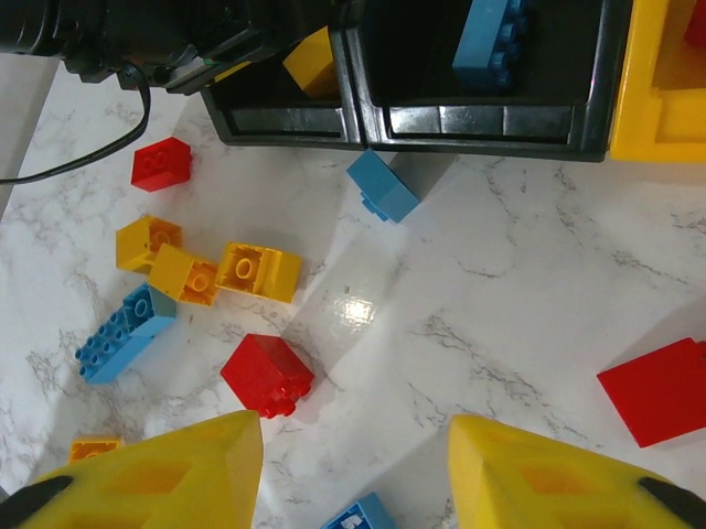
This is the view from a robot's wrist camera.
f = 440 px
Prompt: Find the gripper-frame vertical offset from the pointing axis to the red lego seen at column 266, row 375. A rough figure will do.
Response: 0.09m down

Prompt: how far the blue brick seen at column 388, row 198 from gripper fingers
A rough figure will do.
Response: About 0.16m

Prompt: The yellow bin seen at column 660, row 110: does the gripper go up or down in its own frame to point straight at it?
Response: Up

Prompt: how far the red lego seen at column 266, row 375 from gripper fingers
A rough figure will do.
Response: About 0.16m

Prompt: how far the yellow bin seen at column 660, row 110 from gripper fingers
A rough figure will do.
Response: About 0.17m

